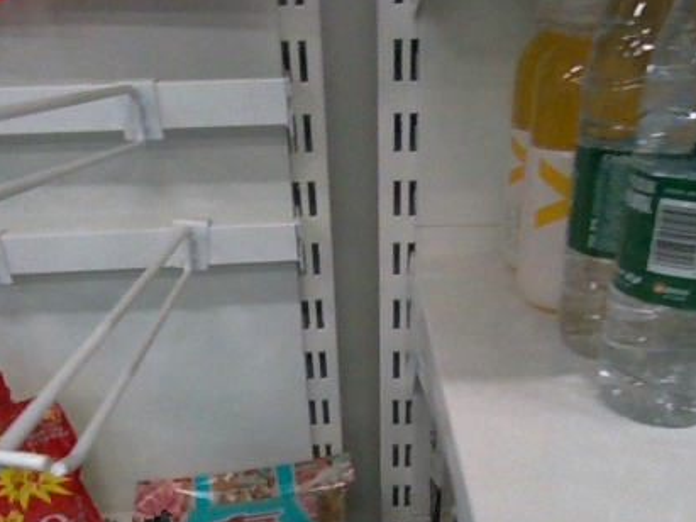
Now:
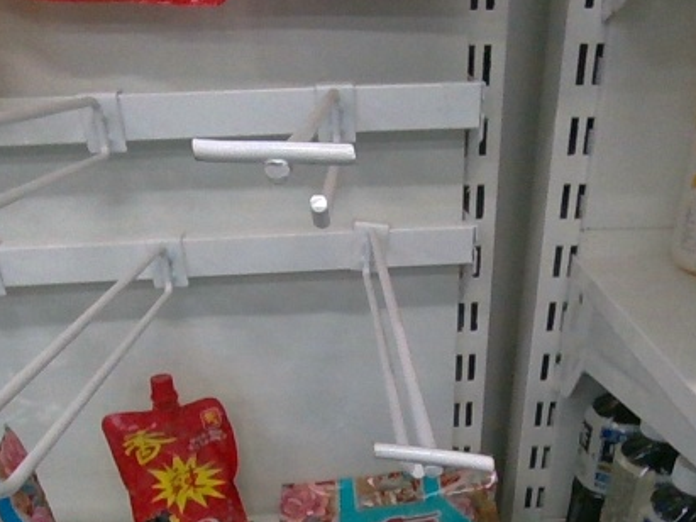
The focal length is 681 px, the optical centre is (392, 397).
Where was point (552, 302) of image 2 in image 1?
[396, 299]
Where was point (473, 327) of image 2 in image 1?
[320, 325]
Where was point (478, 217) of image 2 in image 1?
[312, 214]
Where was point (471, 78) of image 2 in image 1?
[285, 75]
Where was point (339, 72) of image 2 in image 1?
[142, 68]
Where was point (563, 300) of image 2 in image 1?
[406, 298]
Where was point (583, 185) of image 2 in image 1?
[413, 182]
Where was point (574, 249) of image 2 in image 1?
[412, 247]
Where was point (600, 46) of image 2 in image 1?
[414, 42]
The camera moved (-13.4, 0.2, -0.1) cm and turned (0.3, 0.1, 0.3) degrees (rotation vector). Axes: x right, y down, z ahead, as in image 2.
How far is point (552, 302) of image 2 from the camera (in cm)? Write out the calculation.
Match in image 1: (396, 299)
Lens distortion: small
With the camera's turn undone = (396, 299) rotated by (-0.3, -0.1, -0.3) degrees = (394, 303)
Parallax in x = 394 - 552 = -158 px
Pixels from centre = 394 - 392 = 2 px
Depth = (focal length × move right - pixels from centre × move ahead) / parallax = (681 × (-13.4) - 2 × (-0.1)) / (-158) = (-9125.4 - (-0.2)) / (-158) = -9125.2 / (-158) = 57.8 cm
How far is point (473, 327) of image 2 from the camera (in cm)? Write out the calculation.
Match in image 1: (320, 325)
Lens distortion: small
With the camera's turn undone = (320, 325) rotated by (-0.3, -0.1, -0.3) degrees = (318, 329)
Parallax in x = 318 - 473 = -155 px
Pixels from centre = 318 - 392 = -74 px
Depth = (focal length × move right - pixels from centre × move ahead) / parallax = (681 × (-13.4) - (-74) × (-0.1)) / (-155) = (-9125.4 - 7.4) / (-155) = -9132.8 / (-155) = 58.9 cm
